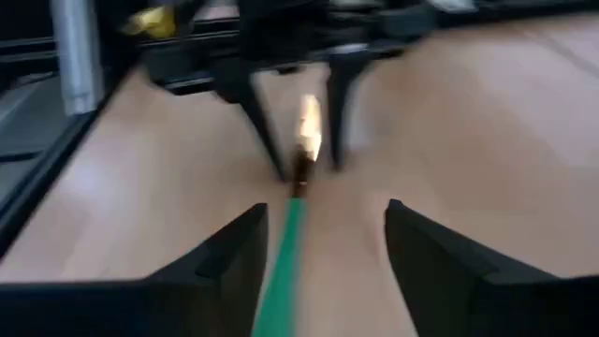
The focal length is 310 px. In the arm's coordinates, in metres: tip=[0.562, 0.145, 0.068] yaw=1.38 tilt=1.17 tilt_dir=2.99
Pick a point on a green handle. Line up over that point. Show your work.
Green handle: at (285, 257)
Going straight down, the gripper lands at: (334, 296)
Error right in the picture ≈ -0.025 m
Error up in the picture ≈ 0.022 m
Picture right, in the arm's axes = (cos(yaw), sin(yaw)) = (cos(1.38), sin(1.38)) = (0.190, 0.982)
Picture up, in the arm's axes = (-sin(yaw), cos(yaw)) = (-0.982, 0.190)
Move = error right · picture right + error up · picture up = -0.025 · (0.190, 0.982) + 0.022 · (-0.982, 0.190) = (-0.026, -0.020) m
New position = tip + move = (0.562, 0.145) + (-0.026, -0.020) = (0.536, 0.125) m
Length of the move = √((-0.026)² + (-0.020)²) = 0.033 m
Already lined up (within 0.02 m)? 0.033 ≥ 0.02, so no
